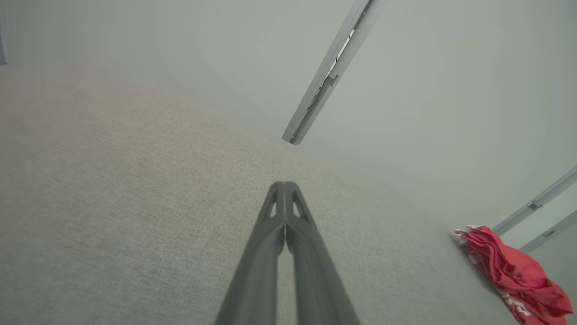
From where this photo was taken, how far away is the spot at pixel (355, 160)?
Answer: I'd estimate 821 mm.
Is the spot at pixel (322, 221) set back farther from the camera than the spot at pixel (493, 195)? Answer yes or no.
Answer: No
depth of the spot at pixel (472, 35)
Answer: Roughly 590 mm from the viewpoint.
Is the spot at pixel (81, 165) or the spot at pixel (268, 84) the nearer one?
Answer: The spot at pixel (81, 165), by the look of it.
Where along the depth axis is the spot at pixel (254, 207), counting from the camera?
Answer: About 248 mm from the camera.
